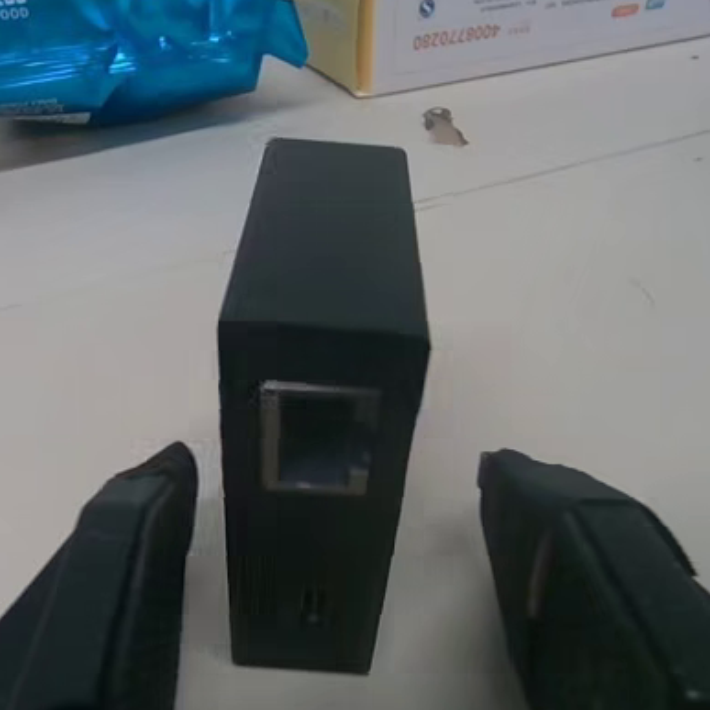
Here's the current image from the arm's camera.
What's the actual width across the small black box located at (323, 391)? 2.0 centimeters
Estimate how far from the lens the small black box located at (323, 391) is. 7.1 centimeters
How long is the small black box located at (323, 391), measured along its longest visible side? 7.3 centimeters
